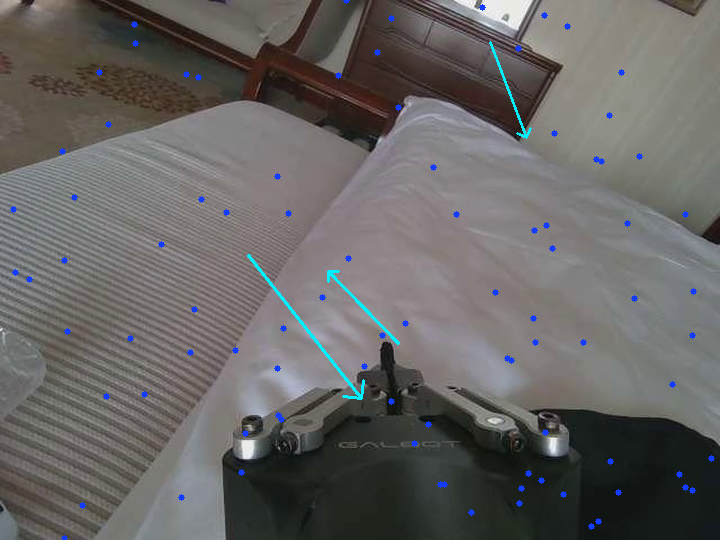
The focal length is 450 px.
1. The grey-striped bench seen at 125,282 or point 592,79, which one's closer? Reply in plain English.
Of the two, point 592,79 and the grey-striped bench seen at 125,282, the one nearest the camera is the grey-striped bench seen at 125,282.
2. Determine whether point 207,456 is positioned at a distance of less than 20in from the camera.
yes
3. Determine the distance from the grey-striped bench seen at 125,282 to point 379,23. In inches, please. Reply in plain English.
The estimated distance from point 379,23 to the grey-striped bench seen at 125,282 is 98.3in.
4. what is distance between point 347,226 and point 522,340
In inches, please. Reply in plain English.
Taking depth into account, point 347,226 and point 522,340 are 9.2in apart.
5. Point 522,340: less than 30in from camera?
yes
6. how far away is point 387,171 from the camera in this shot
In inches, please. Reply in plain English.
The camera's distance to point 387,171 comes out to 28.7in.
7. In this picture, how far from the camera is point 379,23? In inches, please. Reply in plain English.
The camera sees point 379,23 at a depth of 99.2in.
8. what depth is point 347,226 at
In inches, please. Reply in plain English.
Point 347,226 sits 20.6in from the camera.
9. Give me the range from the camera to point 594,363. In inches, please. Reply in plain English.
The camera sees point 594,363 at a depth of 16.3in.
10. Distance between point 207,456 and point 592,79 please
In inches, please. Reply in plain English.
As the crow flies, point 207,456 to point 592,79 is 131.6in.
